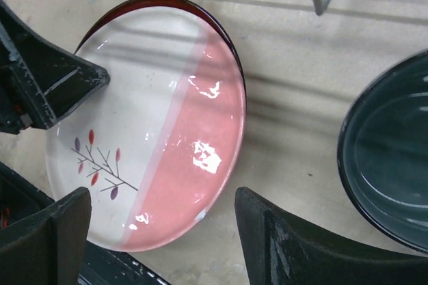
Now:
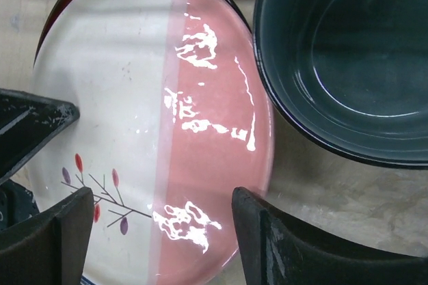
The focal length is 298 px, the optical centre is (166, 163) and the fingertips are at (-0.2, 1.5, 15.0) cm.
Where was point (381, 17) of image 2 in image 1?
[414, 130]
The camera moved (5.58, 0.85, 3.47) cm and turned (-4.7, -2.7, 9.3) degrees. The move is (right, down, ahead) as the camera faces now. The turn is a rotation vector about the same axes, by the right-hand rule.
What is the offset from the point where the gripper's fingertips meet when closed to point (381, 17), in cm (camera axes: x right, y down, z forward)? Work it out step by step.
Same point in image 1: (414, 130)
Lens distortion: small
Without the rotation = (414, 130) rotated by (4.7, 2.7, -9.3) degrees = (432, 60)
Shift in x = 432 − 381 = 51 px
Pixels from centre = 432 − 166 = 266 px
Depth = (focal length × move right − pixels from centre × move ahead) ÷ shift = (298 × 5.58 − 266 × 3.47) ÷ 51 = (1662.84 − 923.02) ÷ 51 = 739.82 ÷ 51 = 14.5 cm
Right of the camera ≈ 10.7 cm
Down from the camera ≈ -7.2 cm
Offset = (right, down, depth) − fingertips = (10.7, -7.2, 14.5) − (-0.2, 1.5, 15.0) = (10.9, -8.7, -0.5) cm
Would the fingertips close on that exact spot? no
